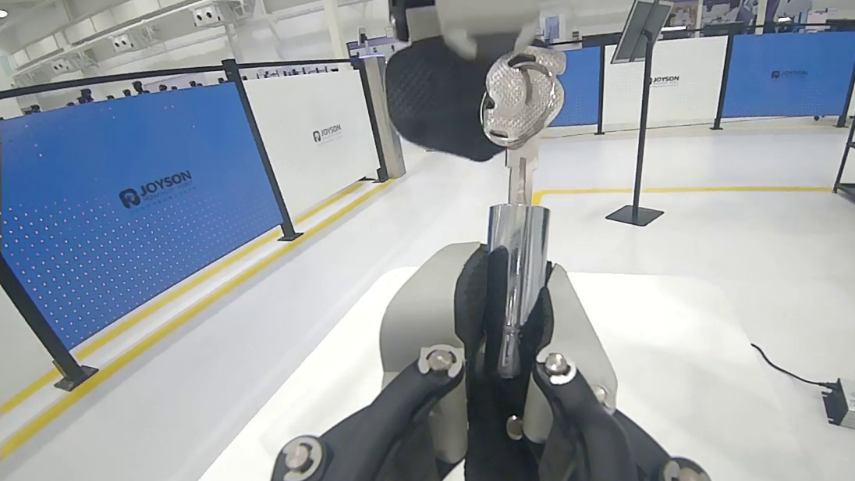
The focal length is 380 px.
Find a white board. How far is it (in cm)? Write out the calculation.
Pixel: (313, 121)
Endpoints: (300, 75), (338, 191)
Size in pixels = sqrt((338 - 300)^2 + (191 - 75)^2) = 122 px
Physical size: about 94.0 cm
Depth = focal length * physical size / size in pixels = 380 * 94.0 / 122 = 292.8 cm
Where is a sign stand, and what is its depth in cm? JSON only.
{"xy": [646, 18], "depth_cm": 194.8}
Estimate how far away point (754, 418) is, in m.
0.38
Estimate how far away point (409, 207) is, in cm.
310.0
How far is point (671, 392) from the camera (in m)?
0.42
